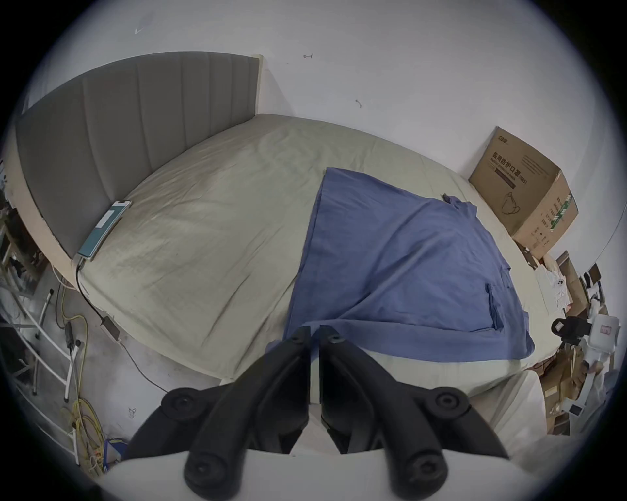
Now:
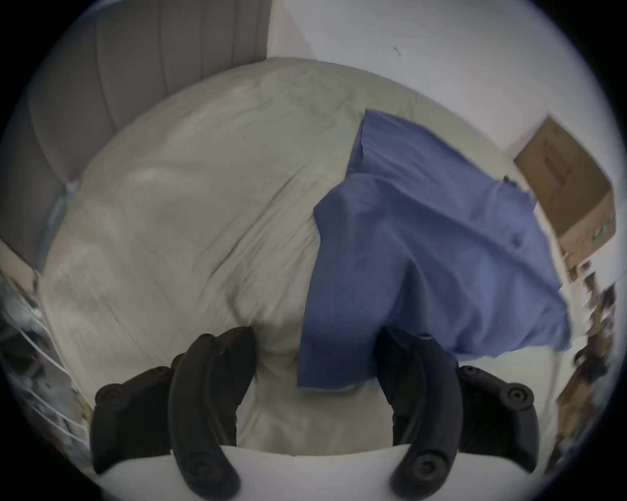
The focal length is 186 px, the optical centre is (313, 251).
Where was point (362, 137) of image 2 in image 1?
[322, 188]
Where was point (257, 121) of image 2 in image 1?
[264, 180]
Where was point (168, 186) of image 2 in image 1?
[223, 211]
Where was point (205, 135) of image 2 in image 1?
[236, 186]
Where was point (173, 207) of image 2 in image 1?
[231, 221]
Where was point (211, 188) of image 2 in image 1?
[249, 214]
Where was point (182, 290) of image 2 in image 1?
[242, 251]
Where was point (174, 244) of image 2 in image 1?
[236, 235]
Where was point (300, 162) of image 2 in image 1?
[289, 203]
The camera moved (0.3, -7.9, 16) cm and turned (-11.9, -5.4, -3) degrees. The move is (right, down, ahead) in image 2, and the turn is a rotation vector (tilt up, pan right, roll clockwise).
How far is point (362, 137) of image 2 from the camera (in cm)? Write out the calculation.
In image 1: (322, 188)
Lens distortion: too large to triangulate
Depth ≈ 17.5 cm
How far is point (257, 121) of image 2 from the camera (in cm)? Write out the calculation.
In image 1: (264, 180)
Lens distortion: too large to triangulate
Depth ≈ 17.2 cm
